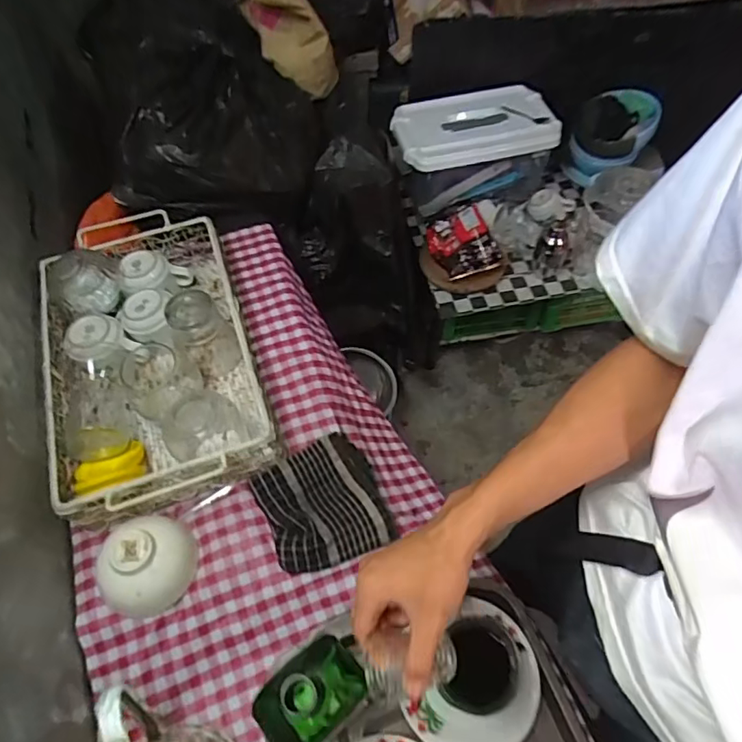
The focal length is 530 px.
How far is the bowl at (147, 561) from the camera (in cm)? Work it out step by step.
Opposite edges: (147, 515), (147, 619)
True size ≈ 11.5 cm
Size in the image = 619 − 515 = 104 px
Distance = focal length × true size / size in the image = 530 × 11.5 / 104 = 58.6 cm
